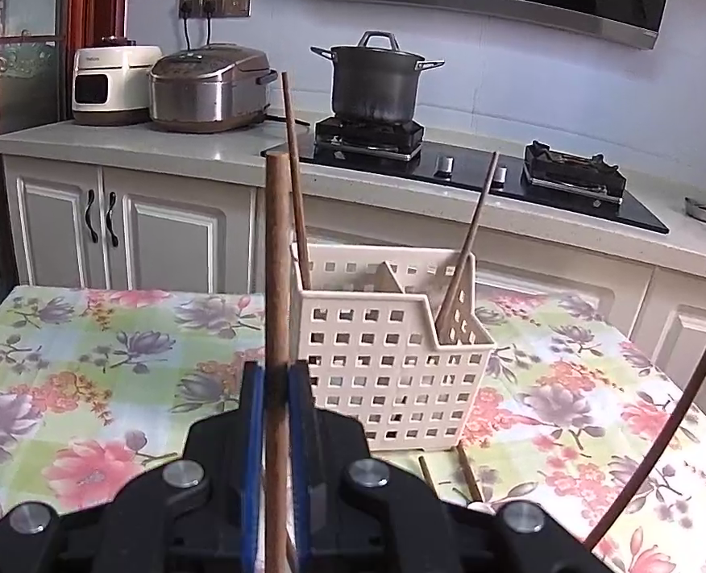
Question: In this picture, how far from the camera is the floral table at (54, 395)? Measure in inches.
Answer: about 15.0 in

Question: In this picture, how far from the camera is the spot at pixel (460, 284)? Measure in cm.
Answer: about 40.8 cm

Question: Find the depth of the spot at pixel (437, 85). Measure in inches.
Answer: about 50.4 in

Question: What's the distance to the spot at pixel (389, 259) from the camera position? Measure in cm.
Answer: about 39.7 cm

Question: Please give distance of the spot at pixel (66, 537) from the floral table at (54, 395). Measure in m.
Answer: about 0.396 m

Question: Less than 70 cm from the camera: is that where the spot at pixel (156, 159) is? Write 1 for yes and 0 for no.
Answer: 0

